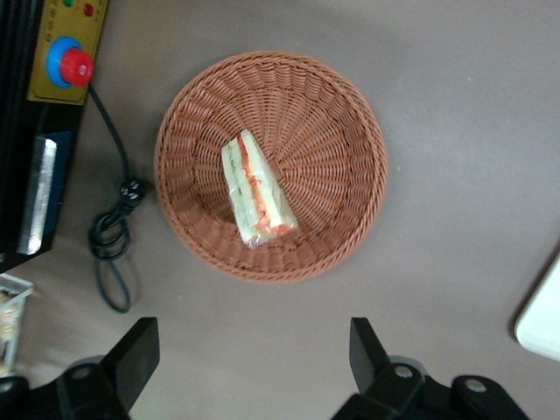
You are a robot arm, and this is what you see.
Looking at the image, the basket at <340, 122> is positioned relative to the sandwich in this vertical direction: up.
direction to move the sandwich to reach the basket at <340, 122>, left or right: right
